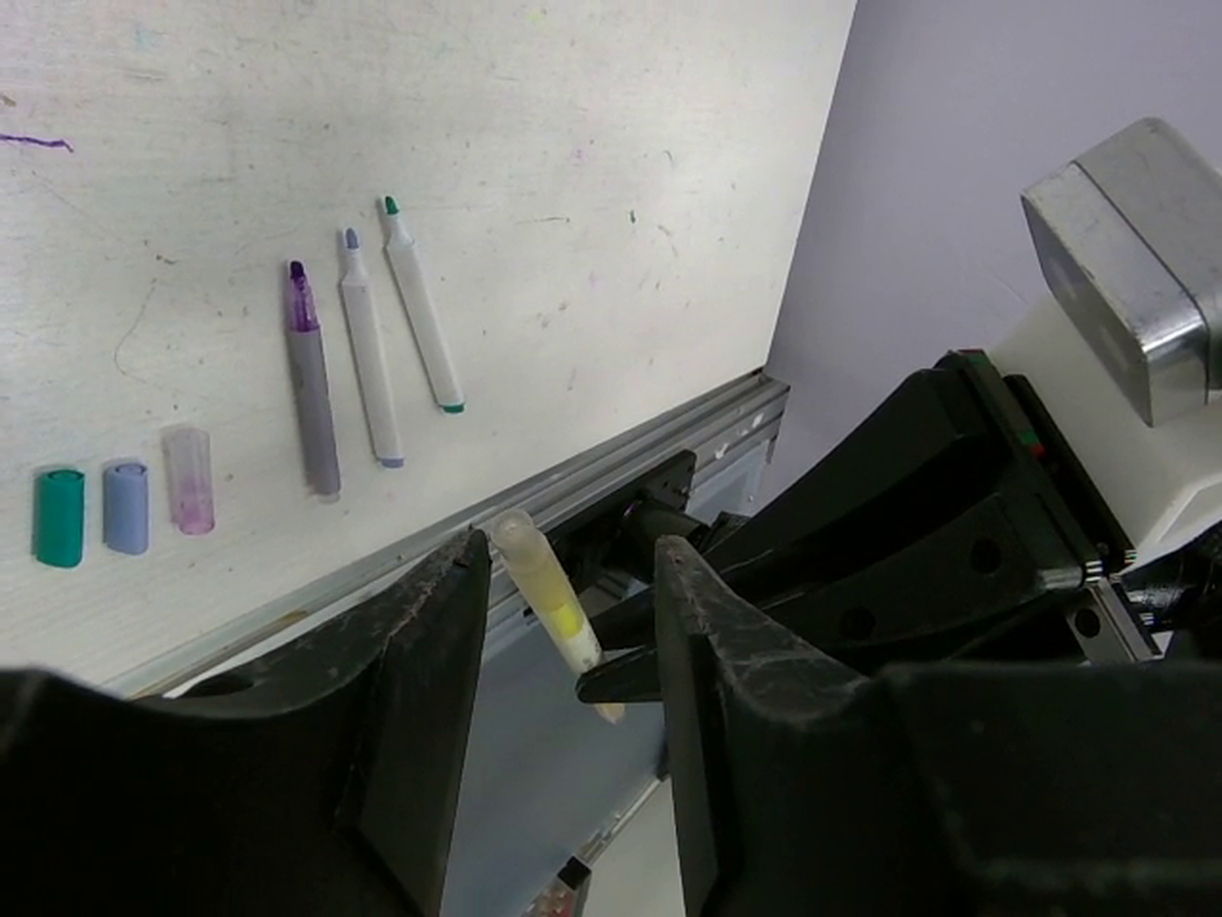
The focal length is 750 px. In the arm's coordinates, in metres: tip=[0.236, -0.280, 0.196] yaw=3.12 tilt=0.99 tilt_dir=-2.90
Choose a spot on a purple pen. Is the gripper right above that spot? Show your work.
Purple pen: pixel (308, 362)
Spot straight below the gripper: (105, 317)
Gap right in the picture ≈ 0.057 m
Gap up in the picture ≈ -0.040 m
Picture right, in the arm's axes = (cos(yaw), sin(yaw)) = (cos(3.12), sin(3.12)) = (-1.000, 0.022)
Picture up, in the arm's axes = (-sin(yaw), cos(yaw)) = (-0.022, -1.000)
Move = gap right × picture right + gap up × picture up = 0.057 × (-1.000, 0.022) + (-0.040) × (-0.022, -1.000) = (-0.056, 0.041) m
Goal = tip + move = (0.236, -0.280) + (-0.056, 0.041) = (0.180, -0.239) m
Length of the move = √((-0.056)² + 0.041²) = 0.069 m
Lined up (within 0.02 m)? 0.069 ≥ 0.02, so no
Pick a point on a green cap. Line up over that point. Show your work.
Green cap: pixel (58, 488)
Spot straight below the gripper: (105, 317)
Gap right in the picture ≈ -0.035 m
Gap up in the picture ≈ -0.043 m
Picture right, in the arm's axes = (cos(yaw), sin(yaw)) = (cos(3.12), sin(3.12)) = (-1.000, 0.022)
Picture up, in the arm's axes = (-sin(yaw), cos(yaw)) = (-0.022, -1.000)
Move = gap right × picture right + gap up × picture up = -0.035 × (-1.000, 0.022) + (-0.043) × (-0.022, -1.000) = (0.036, 0.042) m
Goal = tip + move = (0.236, -0.280) + (0.036, 0.042) = (0.272, -0.238) m
Length of the move = √(0.036² + 0.042²) = 0.055 m
Lined up to begin with (within 0.02 m)? 0.055 ≥ 0.02, so no
